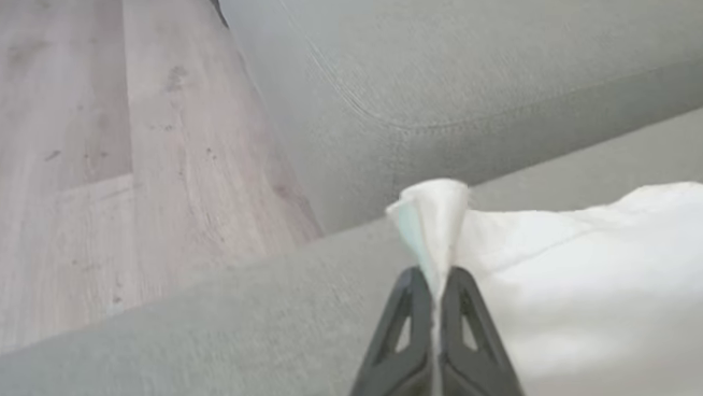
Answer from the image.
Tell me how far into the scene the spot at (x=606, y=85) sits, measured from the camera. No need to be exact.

47 cm

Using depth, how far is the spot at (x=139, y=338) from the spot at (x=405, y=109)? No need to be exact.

29 cm

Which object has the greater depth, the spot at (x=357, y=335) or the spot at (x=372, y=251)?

The spot at (x=372, y=251)

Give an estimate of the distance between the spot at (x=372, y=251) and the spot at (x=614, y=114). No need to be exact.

32 cm

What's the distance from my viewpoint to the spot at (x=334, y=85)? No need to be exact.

53 cm

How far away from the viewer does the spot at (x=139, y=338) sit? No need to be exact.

27 cm

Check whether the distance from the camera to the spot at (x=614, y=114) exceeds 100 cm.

No

